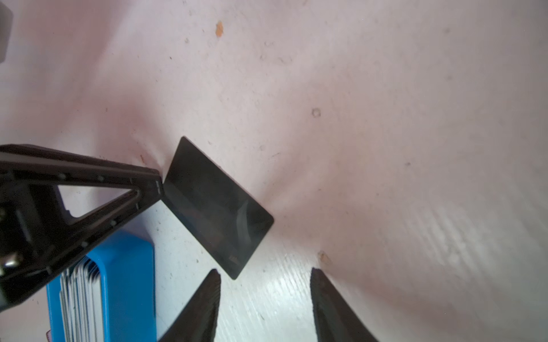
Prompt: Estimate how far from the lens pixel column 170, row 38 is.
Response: I'd say 132 millimeters.

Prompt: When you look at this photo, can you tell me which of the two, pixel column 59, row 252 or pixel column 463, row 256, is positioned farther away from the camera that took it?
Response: That would be pixel column 59, row 252.

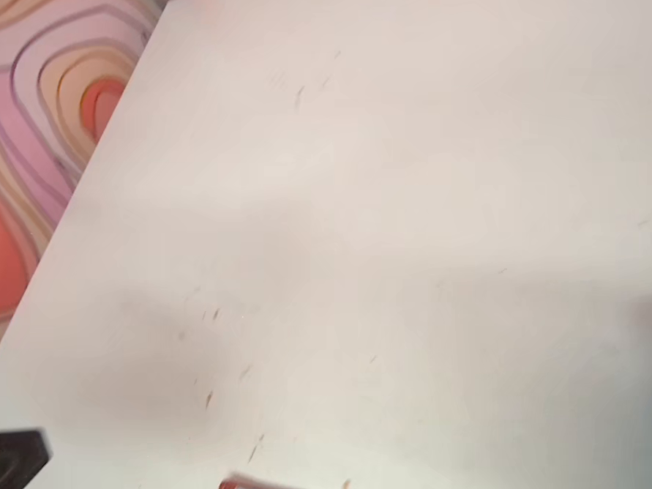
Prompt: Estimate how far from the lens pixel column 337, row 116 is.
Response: I'd say 425 millimeters.

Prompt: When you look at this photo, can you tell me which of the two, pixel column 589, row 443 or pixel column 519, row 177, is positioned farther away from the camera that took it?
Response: That would be pixel column 519, row 177.

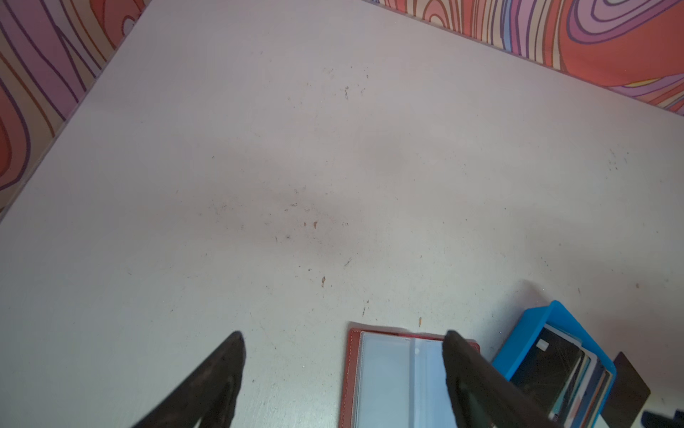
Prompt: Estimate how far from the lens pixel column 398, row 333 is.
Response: I'd say 270 millimeters.

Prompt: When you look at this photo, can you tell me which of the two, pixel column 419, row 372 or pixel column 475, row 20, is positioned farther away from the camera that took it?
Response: That would be pixel column 475, row 20.

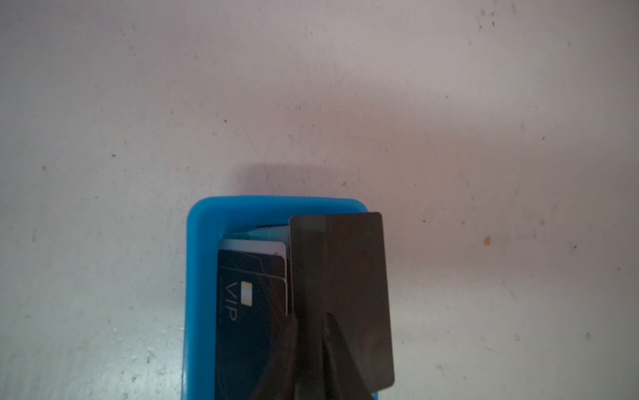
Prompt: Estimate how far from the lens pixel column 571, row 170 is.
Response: I'd say 215 millimeters.

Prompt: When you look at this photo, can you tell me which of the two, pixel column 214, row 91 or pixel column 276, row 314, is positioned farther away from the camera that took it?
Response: That would be pixel column 214, row 91.

